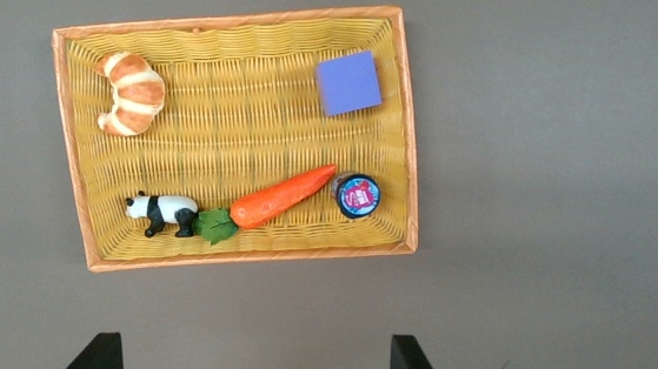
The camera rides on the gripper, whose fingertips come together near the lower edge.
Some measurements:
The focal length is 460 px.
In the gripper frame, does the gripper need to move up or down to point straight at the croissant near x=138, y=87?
Up
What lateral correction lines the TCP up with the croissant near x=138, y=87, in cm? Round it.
16 cm to the left
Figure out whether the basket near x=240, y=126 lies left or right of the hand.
Left
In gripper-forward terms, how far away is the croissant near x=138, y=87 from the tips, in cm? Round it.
37 cm
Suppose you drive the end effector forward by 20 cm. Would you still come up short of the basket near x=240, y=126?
Yes
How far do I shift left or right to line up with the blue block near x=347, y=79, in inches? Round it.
3 in to the right
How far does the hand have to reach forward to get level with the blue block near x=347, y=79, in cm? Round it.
36 cm
